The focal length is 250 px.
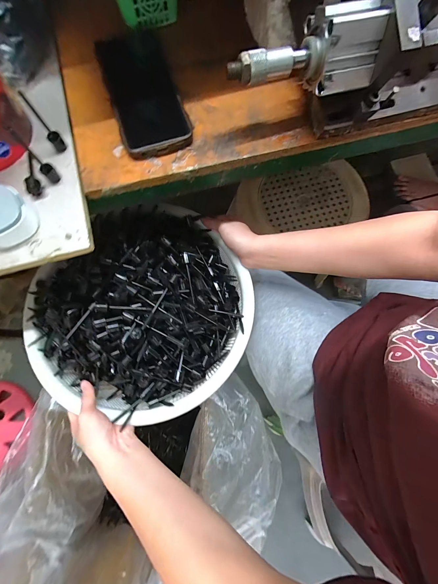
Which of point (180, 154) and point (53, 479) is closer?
point (180, 154)

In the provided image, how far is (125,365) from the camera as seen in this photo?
33.3cm

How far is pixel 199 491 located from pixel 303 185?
70.4 cm

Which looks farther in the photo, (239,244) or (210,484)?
(210,484)

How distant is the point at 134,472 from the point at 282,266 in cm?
32.1

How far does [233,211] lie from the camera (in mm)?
587

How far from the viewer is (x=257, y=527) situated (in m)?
0.434

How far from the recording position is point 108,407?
1.181ft

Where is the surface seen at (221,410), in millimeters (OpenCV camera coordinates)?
(5, 223, 469)

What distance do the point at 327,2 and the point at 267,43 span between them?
100 millimetres

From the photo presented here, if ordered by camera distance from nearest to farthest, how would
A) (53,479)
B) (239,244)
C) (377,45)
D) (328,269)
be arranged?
(377,45) → (328,269) → (239,244) → (53,479)

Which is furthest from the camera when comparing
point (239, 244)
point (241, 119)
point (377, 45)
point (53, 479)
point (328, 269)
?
point (53, 479)

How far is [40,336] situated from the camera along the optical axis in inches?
14.89

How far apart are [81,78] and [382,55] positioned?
1.100 feet

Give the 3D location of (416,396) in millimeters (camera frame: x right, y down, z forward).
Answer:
(129, 68, 162)

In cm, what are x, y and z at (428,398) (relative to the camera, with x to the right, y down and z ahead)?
(13.4, 6.8, 15.8)

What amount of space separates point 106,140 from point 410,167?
1019 mm

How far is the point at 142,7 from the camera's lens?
0.983 ft

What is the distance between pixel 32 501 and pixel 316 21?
717 millimetres

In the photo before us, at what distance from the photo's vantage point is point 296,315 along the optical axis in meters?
0.383

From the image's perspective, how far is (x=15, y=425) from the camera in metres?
0.865

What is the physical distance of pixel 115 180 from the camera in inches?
11.00

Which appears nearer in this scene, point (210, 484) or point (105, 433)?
point (105, 433)
